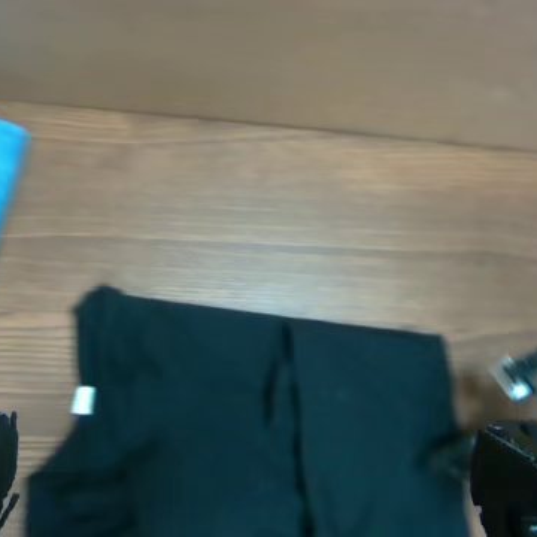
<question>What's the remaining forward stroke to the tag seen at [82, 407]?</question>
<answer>About 29.7 cm.</answer>
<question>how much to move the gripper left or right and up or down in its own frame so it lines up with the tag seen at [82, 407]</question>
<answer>16.3 cm to the left, then 26.0 cm down.</answer>
